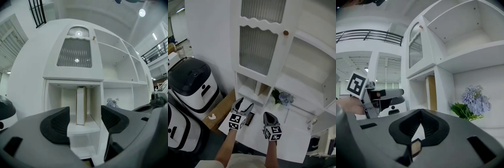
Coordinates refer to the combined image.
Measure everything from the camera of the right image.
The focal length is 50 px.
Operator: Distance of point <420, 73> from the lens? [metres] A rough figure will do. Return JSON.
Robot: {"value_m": 0.28}
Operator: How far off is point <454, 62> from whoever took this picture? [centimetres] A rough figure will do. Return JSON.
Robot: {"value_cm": 17}
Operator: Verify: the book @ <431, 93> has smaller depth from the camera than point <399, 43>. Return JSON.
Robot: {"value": true}
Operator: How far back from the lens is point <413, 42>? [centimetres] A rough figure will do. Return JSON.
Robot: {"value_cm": 35}
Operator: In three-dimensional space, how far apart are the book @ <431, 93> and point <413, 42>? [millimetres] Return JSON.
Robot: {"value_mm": 441}
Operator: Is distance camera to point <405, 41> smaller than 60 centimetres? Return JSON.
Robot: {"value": false}
